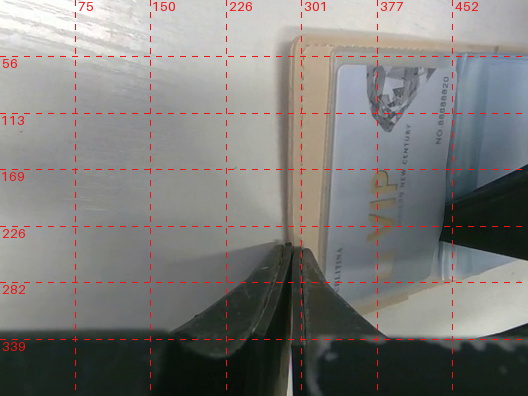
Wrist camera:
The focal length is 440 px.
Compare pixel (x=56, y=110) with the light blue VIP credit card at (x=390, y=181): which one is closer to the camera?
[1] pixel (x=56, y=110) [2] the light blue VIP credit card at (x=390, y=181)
[1]
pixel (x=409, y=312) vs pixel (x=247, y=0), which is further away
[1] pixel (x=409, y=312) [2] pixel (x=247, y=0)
[1]
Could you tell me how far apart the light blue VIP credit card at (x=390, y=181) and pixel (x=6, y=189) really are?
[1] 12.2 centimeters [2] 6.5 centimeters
[1]
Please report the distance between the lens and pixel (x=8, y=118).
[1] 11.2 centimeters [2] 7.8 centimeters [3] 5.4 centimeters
[1]
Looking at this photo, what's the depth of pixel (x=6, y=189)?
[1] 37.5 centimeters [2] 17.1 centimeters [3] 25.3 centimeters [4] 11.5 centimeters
[4]
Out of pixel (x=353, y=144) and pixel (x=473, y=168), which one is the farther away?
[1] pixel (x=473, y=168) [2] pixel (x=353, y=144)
[1]
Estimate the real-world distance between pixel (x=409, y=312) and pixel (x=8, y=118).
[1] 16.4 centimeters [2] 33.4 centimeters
[1]
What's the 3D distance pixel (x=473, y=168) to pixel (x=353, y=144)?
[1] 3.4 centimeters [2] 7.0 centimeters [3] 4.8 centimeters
[2]
